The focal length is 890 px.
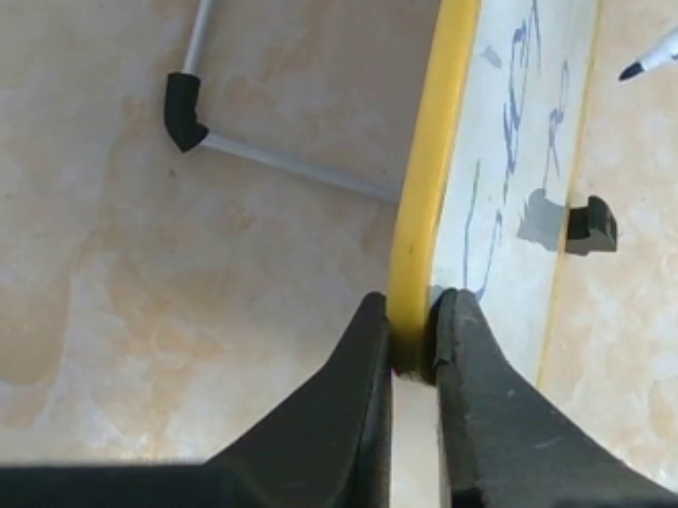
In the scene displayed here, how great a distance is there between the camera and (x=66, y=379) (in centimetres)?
27.9

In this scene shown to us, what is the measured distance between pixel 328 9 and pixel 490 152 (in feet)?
0.583

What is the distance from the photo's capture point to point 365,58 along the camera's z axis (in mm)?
325

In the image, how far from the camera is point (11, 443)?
27.1cm

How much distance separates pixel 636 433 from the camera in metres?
0.366

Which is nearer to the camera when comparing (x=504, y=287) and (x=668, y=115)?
(x=504, y=287)

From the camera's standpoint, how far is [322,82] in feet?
1.043

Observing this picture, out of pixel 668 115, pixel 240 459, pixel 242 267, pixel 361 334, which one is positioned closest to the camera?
pixel 240 459

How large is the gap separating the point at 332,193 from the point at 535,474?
0.243m

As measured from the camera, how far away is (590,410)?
0.358m

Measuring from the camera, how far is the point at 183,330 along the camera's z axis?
11.56 inches

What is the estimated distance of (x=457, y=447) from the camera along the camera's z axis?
87mm

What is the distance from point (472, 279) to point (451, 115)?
41mm

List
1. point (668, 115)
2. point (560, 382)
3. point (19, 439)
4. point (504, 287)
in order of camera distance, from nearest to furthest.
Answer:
point (504, 287)
point (19, 439)
point (560, 382)
point (668, 115)

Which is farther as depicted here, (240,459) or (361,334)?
(361,334)

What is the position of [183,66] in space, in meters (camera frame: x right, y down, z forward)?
(-0.051, -0.062, 0.296)

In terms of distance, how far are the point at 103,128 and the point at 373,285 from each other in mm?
107

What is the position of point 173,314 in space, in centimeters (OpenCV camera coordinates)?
(-5.2, 1.9, 29.3)

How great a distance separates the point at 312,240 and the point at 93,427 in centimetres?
9.3

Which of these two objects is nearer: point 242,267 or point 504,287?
point 504,287

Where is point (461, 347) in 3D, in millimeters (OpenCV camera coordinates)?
(16, 12, 117)

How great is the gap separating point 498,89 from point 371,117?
16.6cm

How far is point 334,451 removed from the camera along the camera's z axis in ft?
0.278
